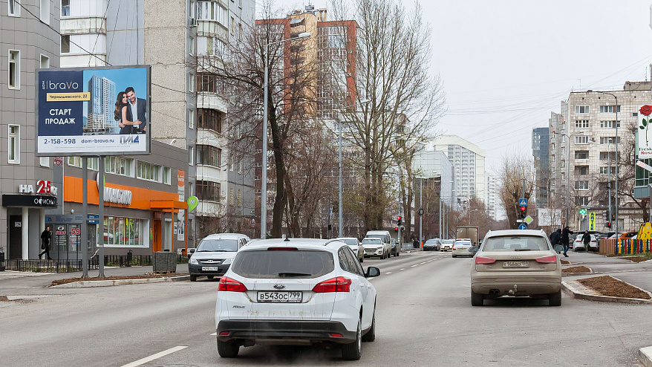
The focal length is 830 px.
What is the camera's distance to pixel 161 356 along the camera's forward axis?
955 cm

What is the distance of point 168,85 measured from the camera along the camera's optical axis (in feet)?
205

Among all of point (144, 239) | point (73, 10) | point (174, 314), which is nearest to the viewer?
point (174, 314)

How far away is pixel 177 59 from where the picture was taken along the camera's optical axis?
61.8 m

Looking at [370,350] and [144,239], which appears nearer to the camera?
[370,350]

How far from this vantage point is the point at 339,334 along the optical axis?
29.1 ft

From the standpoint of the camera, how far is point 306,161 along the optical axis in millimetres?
54938

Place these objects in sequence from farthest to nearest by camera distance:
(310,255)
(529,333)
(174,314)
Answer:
(174,314), (529,333), (310,255)

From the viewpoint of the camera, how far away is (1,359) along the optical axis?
371 inches

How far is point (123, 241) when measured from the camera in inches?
1925

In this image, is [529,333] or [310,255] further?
[529,333]

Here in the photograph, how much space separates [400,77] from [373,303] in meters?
50.1

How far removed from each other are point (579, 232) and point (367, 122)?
27.1 metres

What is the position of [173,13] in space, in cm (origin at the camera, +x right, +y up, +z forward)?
(-1137, 1270, 6175)

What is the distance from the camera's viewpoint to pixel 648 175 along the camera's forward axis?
5738 centimetres

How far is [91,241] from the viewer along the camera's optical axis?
44.2 meters

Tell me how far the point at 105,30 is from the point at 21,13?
23.5 metres

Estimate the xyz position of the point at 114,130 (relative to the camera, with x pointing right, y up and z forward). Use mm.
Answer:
(-7008, 1761, 27484)

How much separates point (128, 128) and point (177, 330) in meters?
16.3

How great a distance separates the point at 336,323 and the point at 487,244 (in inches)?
321

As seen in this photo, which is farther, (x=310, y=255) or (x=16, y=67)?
(x=16, y=67)

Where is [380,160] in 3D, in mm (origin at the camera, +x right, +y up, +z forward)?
(3979, 1651, 60406)

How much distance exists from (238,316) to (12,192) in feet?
106
